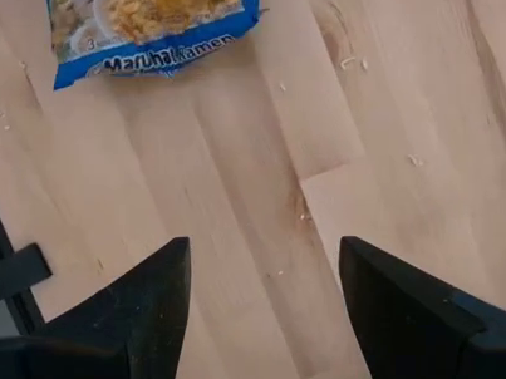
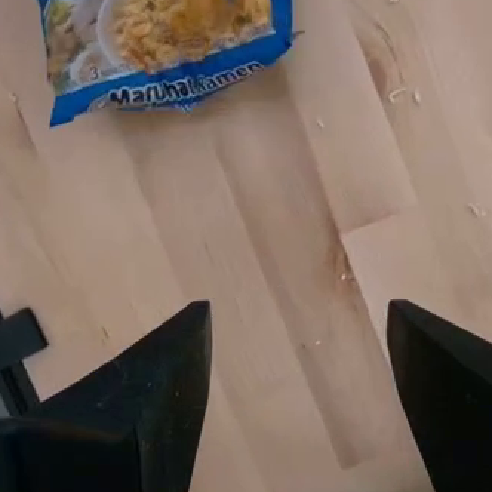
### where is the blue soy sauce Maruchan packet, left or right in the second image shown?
Left

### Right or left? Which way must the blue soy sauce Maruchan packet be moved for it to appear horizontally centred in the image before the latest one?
Right

